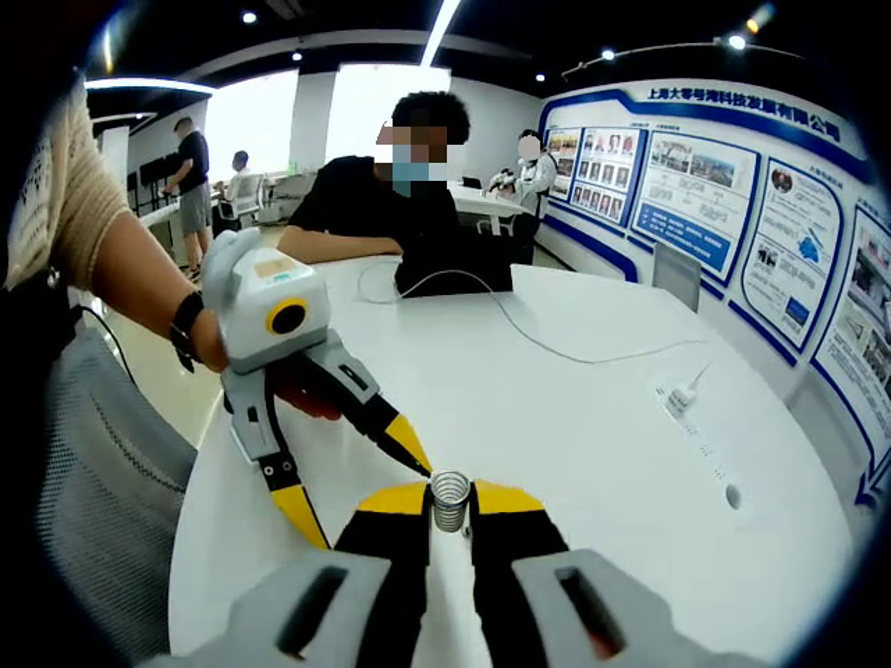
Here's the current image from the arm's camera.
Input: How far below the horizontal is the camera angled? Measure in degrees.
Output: 33
